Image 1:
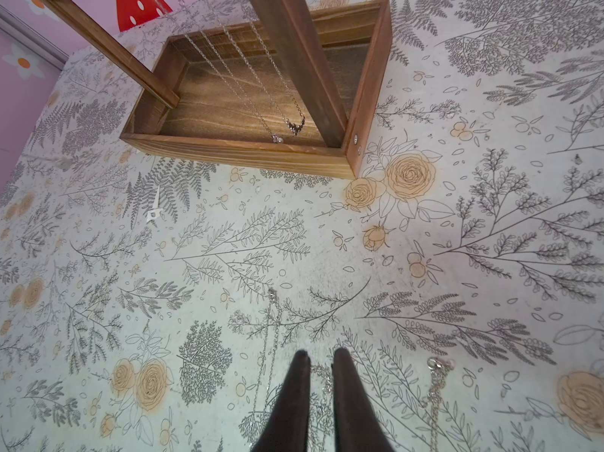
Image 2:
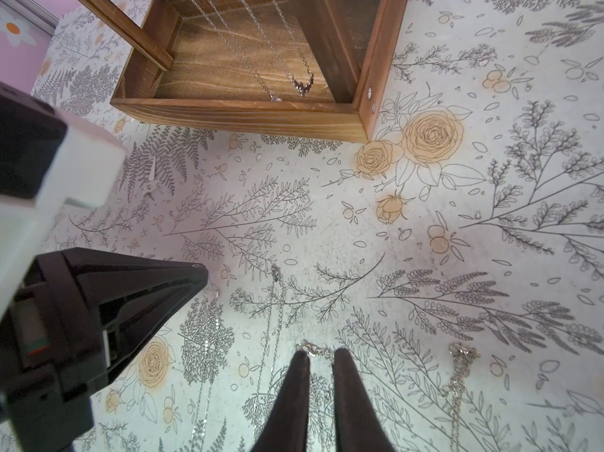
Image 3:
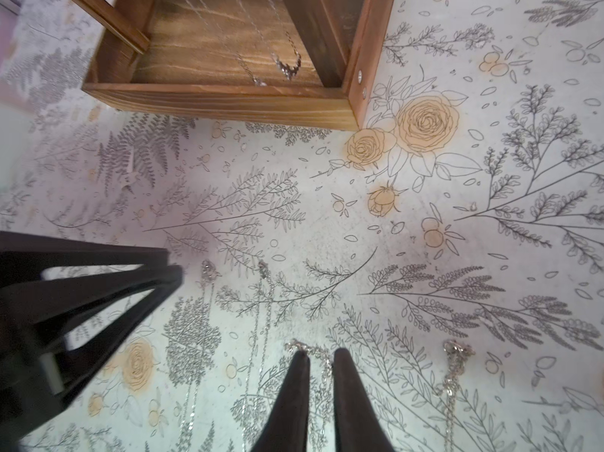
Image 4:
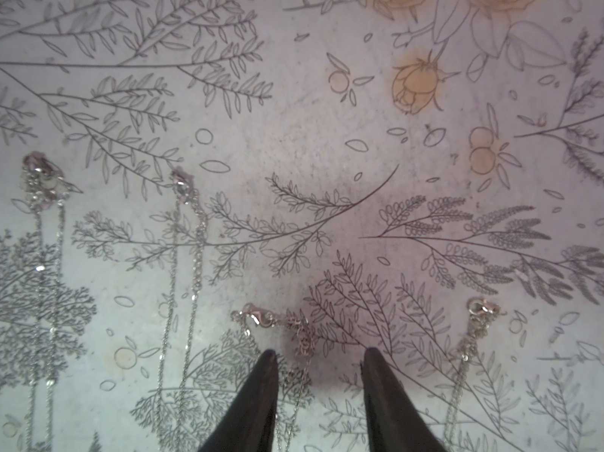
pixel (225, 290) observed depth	10.1 cm
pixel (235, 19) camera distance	9.0 cm
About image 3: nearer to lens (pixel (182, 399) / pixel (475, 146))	Pixel (475, 146)
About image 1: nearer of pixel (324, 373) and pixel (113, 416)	Pixel (324, 373)
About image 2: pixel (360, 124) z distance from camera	16.2 cm
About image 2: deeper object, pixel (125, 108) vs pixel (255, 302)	Pixel (125, 108)
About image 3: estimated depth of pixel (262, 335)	16.9 cm
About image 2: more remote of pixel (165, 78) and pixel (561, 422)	Pixel (165, 78)
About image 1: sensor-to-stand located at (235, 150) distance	23.4 cm
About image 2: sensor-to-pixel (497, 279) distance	12.4 cm
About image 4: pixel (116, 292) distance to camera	10.3 cm
